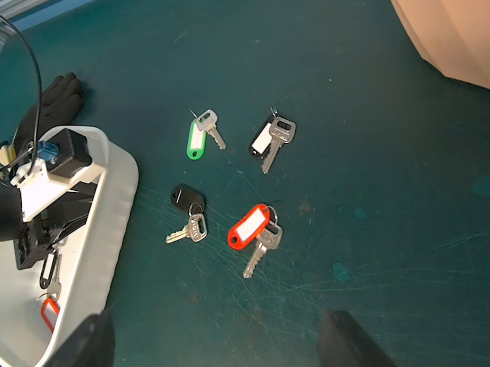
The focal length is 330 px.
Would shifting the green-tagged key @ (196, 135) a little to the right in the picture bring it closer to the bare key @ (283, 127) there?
yes

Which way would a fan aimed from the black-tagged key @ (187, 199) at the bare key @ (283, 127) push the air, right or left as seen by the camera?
right

